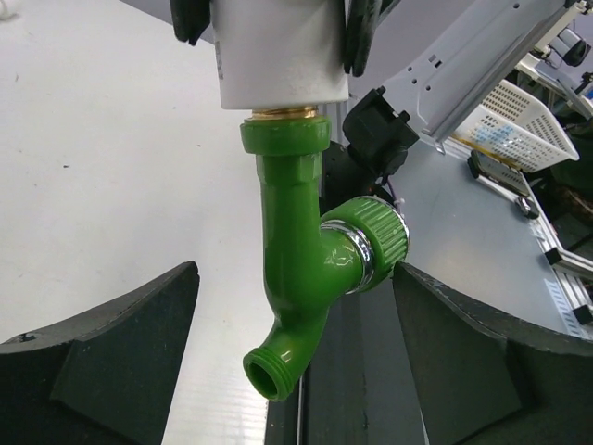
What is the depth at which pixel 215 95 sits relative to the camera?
55.9 cm

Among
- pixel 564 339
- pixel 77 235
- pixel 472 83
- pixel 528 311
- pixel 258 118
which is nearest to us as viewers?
pixel 564 339

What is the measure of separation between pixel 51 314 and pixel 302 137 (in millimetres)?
284

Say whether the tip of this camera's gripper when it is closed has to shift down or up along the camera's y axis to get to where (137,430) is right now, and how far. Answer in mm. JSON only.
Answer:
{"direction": "down", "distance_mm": 36}

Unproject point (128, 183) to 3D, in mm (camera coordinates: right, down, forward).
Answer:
(-184, -49, 391)

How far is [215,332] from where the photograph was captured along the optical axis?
33.5 centimetres

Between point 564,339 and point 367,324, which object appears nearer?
point 564,339

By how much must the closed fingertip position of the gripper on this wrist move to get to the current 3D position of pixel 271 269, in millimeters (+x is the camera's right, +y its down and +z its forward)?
(-7, -3, -28)

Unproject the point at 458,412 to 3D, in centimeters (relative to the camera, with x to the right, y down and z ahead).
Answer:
(4.0, 4.7, 9.1)

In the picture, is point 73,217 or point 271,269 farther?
point 73,217

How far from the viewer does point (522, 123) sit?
990 millimetres

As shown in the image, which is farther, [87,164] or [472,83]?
[472,83]

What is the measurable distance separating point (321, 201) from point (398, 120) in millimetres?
151

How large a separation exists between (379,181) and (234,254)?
0.31m

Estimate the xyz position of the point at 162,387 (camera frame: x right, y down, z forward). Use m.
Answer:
(-0.042, 0.049, 0.112)

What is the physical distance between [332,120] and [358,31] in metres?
0.61

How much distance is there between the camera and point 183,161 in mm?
446

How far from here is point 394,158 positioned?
1.461ft

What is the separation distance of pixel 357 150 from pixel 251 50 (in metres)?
0.40

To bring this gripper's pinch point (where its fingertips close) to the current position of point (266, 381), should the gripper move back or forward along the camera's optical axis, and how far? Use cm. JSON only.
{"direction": "back", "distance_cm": 2.4}

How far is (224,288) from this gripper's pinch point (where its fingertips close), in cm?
23.3

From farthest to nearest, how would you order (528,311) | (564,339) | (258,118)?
1. (528,311)
2. (258,118)
3. (564,339)

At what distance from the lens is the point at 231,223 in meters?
0.42

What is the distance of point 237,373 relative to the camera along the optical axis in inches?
12.69

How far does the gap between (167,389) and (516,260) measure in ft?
2.31

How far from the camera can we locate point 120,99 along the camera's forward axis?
462mm

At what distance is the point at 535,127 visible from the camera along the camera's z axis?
96.4 centimetres
